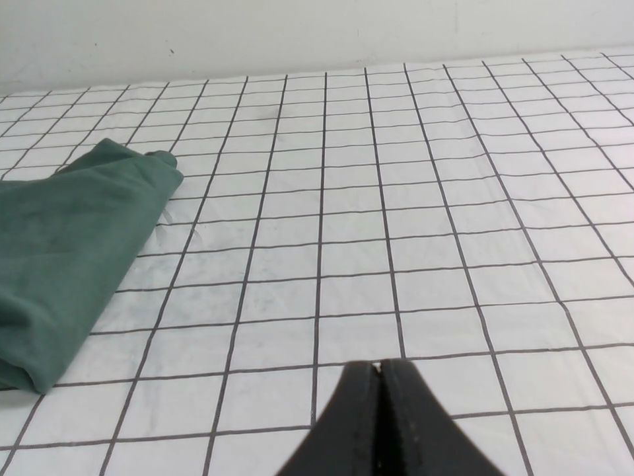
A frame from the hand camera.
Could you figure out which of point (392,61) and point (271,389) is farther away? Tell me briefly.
Of the pair point (392,61) and point (271,389), the one farther out is point (392,61).

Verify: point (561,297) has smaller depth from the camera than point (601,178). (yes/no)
Yes

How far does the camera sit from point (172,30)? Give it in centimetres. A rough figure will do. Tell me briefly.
The camera is separated from point (172,30) by 73 cm.

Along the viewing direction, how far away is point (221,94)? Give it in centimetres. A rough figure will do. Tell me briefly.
Relative to the camera, point (221,94) sits at a depth of 70 cm.

